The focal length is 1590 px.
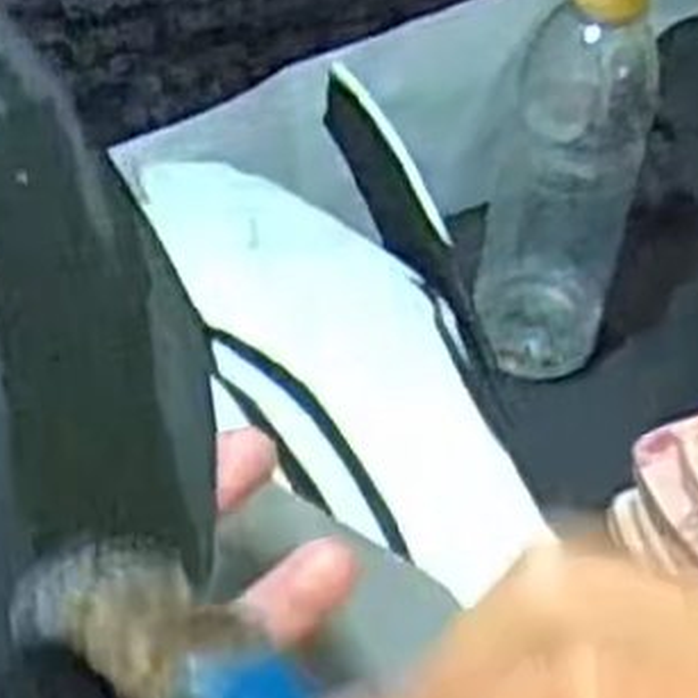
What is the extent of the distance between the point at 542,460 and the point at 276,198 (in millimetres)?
191

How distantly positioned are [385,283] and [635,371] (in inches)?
6.67

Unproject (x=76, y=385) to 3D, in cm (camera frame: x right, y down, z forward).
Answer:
(-5.4, 0.7, 31.8)

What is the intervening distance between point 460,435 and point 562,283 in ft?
0.49

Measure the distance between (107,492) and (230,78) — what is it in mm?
574

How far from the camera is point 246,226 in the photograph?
661mm

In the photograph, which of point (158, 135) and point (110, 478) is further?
point (158, 135)

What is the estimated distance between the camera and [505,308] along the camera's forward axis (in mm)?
700

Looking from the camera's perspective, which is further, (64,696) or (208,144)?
(208,144)

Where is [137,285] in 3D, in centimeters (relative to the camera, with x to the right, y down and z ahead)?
(-4.3, -1.3, 33.1)

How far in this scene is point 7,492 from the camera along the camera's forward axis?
11.94 inches

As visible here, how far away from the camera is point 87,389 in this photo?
31.9 centimetres

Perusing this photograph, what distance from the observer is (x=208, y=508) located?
1.071ft

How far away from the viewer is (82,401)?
318mm

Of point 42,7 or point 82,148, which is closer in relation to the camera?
point 82,148

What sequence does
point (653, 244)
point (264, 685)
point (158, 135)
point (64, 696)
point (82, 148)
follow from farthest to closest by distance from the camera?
point (158, 135), point (653, 244), point (82, 148), point (64, 696), point (264, 685)

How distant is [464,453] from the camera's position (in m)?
0.56

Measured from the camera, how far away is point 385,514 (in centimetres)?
54.8

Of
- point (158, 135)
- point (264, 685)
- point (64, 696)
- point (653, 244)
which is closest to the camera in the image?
point (264, 685)

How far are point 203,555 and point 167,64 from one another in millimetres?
541

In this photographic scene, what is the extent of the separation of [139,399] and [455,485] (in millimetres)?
245

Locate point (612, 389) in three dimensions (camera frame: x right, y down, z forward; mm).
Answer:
(126, 19, 753)

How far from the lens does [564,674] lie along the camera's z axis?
198 millimetres
